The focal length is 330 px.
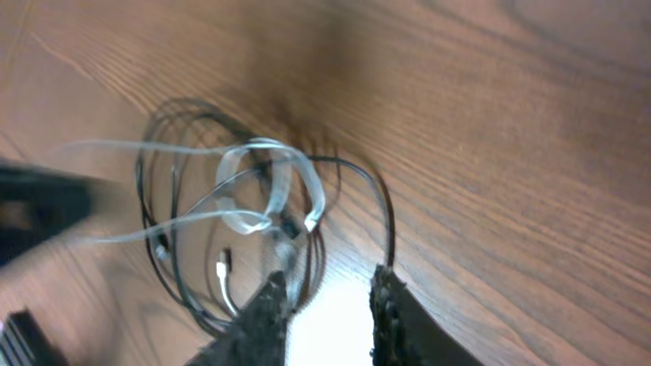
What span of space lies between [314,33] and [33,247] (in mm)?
292

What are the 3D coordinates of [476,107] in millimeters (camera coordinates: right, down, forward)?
(125, -60, 266)

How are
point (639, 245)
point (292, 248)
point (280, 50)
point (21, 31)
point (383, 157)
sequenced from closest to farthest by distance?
point (639, 245) < point (383, 157) < point (292, 248) < point (280, 50) < point (21, 31)

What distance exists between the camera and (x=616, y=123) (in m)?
0.225

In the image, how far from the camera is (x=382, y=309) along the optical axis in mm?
75

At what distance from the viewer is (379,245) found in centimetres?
28.9

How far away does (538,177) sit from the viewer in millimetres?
242

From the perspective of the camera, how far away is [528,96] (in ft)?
0.822

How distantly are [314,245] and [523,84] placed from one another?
0.221 meters

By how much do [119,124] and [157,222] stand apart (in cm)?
16.7

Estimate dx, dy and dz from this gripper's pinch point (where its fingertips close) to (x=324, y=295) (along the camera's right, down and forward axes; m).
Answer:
(0.003, 0.071, 0.211)

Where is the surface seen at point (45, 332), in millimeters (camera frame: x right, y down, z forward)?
(-426, 233, 503)

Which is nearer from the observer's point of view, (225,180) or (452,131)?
(452,131)

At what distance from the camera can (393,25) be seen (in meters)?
0.304

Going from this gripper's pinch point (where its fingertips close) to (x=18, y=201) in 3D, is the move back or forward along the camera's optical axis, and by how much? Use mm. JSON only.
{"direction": "forward", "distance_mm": 65}

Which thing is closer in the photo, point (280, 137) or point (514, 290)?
point (514, 290)

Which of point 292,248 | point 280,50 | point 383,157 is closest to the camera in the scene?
point 383,157

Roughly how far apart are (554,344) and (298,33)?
0.352m

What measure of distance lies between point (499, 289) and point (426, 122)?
14.3 centimetres

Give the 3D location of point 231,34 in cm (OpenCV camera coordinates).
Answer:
(-10.9, -17.6, 39.4)

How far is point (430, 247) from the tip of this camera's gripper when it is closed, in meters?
0.198

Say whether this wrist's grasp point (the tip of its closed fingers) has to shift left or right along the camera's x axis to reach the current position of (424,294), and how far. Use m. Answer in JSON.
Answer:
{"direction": "right", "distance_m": 0.084}

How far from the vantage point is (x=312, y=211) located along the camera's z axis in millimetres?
321

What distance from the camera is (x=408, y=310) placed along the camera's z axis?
2.82 inches

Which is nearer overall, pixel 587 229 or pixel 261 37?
pixel 587 229

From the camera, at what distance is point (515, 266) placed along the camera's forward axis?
243 millimetres

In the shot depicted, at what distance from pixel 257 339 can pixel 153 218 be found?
0.415 metres
